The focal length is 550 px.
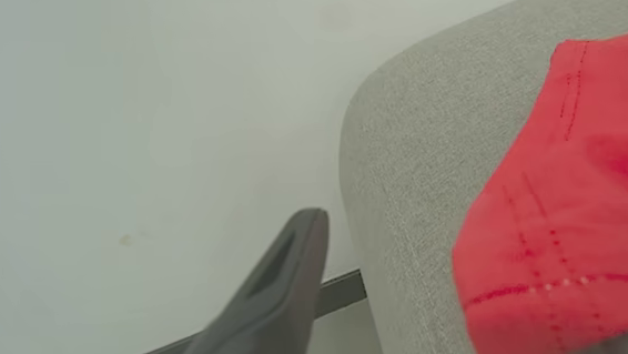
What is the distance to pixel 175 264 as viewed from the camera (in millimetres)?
678

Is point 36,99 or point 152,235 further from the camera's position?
point 152,235

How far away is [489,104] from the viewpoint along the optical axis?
0.306 m

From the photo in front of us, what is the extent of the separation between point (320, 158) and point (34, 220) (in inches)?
11.51

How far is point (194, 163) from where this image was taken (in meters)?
0.600

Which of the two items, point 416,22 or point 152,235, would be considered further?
point 152,235

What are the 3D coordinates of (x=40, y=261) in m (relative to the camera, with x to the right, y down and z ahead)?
(-0.287, 0.092, 0.661)

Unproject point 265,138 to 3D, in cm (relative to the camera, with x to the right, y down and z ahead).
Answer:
(-4.6, -3.9, 58.6)

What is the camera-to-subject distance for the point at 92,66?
537mm

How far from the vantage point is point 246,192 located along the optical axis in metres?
0.623

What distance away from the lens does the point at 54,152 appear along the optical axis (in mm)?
584

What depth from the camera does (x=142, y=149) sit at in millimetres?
587

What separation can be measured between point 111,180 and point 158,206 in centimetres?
5.1

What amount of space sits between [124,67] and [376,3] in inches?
9.05

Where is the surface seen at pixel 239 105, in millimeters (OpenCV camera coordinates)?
(-69, -68, 565)

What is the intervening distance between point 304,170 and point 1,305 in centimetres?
37.7

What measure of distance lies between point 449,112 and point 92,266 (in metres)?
0.494

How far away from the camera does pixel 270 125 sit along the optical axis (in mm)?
577

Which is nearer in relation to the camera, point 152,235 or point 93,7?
point 93,7

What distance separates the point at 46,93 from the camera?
55.0 centimetres

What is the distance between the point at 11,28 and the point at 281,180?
0.262 metres
